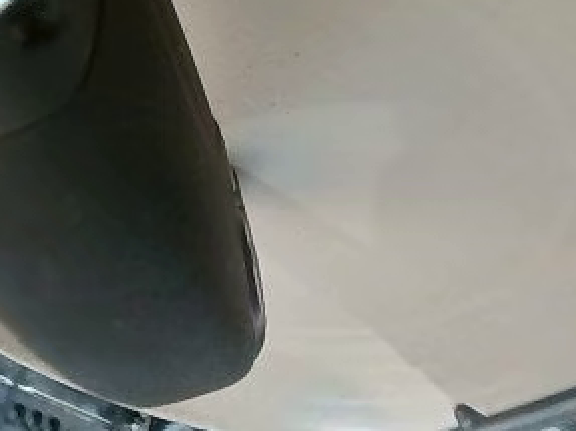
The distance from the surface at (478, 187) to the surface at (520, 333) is 6 cm.
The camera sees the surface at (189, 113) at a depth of 7 cm.
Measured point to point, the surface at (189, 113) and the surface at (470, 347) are 15 cm apart.
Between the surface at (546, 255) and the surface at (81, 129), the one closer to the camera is the surface at (81, 129).
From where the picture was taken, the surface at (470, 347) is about 20 cm away.
